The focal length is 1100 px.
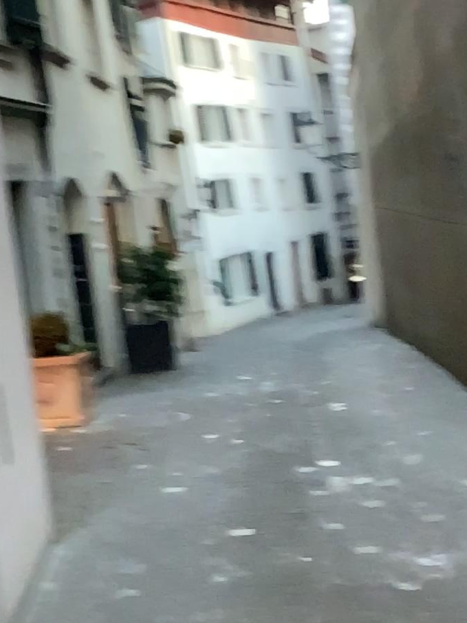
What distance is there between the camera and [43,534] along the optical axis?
15.5 ft

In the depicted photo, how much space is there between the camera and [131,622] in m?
3.90

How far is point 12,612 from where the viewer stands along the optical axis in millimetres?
4025

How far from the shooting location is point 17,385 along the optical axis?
449cm

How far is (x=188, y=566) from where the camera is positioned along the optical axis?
176 inches
